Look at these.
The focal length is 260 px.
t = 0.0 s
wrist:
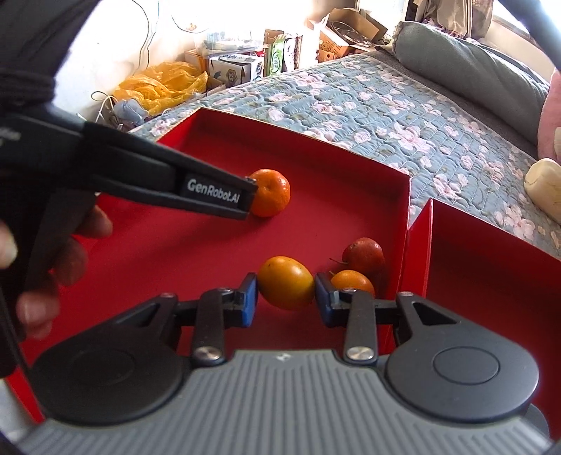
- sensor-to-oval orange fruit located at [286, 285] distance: 12.5 cm
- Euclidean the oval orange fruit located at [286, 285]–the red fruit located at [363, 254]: 7.9 cm
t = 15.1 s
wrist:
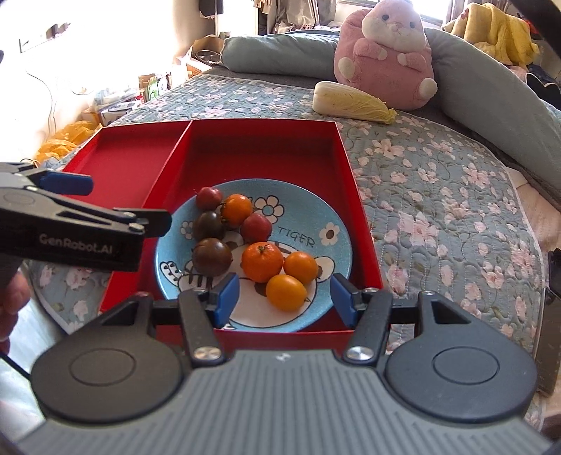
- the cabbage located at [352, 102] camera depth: 53.8 cm
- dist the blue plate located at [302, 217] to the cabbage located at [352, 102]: 36.7 cm
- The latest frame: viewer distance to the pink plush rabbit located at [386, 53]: 57.0 cm
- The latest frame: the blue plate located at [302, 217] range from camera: 31.5 cm
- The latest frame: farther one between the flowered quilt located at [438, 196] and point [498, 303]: the flowered quilt located at [438, 196]
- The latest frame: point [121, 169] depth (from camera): 39.1 cm
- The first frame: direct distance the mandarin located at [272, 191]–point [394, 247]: 11.0 cm
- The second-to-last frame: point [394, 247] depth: 20.0 cm
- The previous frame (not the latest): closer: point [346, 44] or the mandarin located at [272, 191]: the mandarin located at [272, 191]
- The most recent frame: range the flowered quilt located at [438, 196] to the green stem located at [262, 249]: 31.6 cm
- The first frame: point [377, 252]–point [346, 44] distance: 177.4 cm
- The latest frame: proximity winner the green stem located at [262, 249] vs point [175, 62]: the green stem located at [262, 249]
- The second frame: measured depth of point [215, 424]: 3.5 cm
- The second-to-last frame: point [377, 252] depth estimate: 18.1 cm
